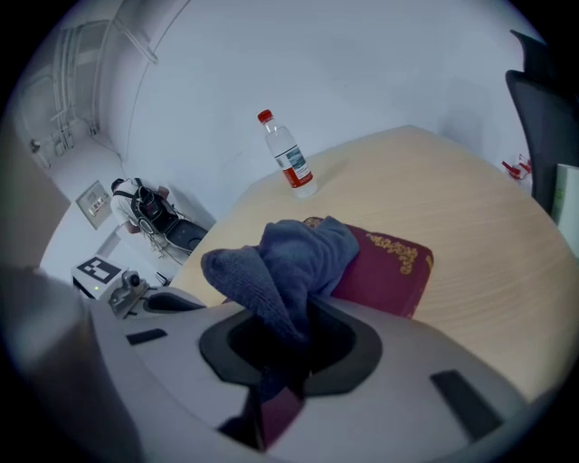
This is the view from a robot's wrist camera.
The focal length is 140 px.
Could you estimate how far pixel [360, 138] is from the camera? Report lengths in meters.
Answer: 0.537m or so.
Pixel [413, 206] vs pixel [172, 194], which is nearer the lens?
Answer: Should be pixel [413, 206].
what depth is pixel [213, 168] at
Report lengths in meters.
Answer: 0.915m, roughly.
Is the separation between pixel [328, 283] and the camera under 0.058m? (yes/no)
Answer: No.
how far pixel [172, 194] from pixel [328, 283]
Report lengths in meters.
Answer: approx 1.960m
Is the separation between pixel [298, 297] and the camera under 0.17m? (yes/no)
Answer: Yes.
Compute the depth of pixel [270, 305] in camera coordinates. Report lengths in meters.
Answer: It's about 0.075m away.
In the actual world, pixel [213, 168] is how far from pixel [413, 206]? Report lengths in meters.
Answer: 1.177m or so.
